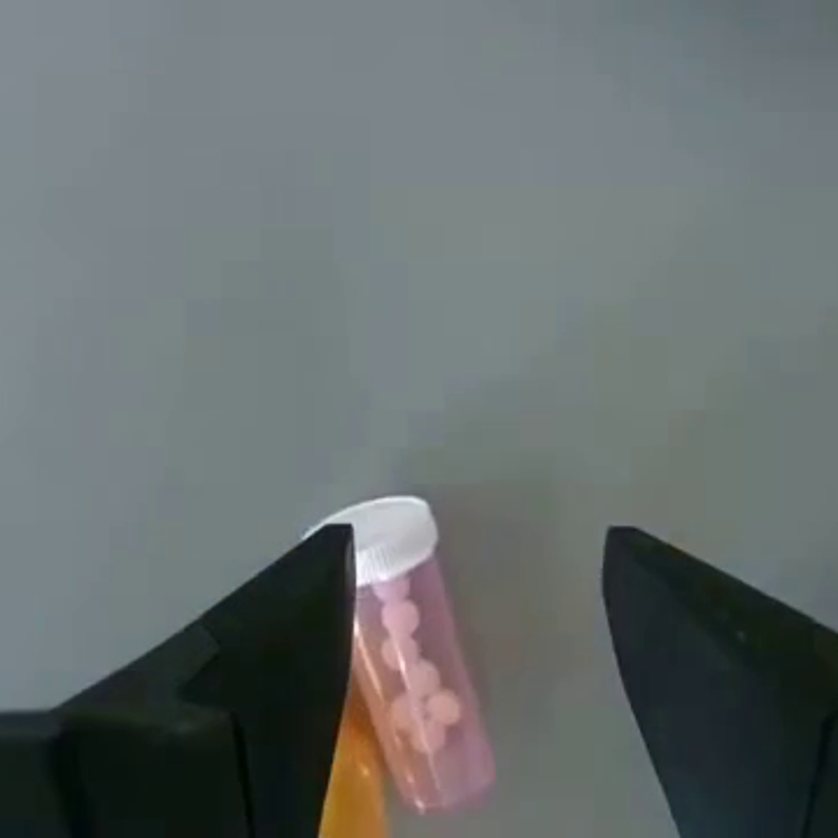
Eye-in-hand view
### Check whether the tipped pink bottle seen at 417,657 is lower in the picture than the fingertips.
yes

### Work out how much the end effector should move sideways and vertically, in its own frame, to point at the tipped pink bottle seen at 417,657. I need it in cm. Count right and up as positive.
[-0.9, -4.4]

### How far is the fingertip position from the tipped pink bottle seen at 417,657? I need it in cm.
5.8

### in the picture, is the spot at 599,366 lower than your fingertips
no

